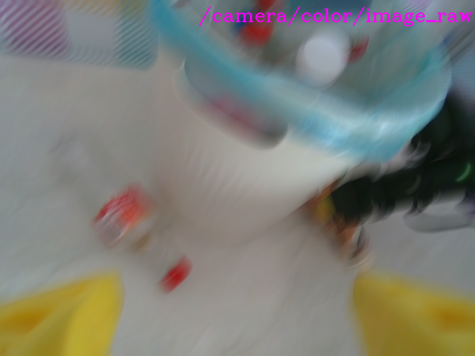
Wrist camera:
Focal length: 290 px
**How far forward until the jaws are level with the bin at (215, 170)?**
approx. 174mm

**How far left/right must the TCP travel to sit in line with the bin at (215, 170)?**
left: 16mm

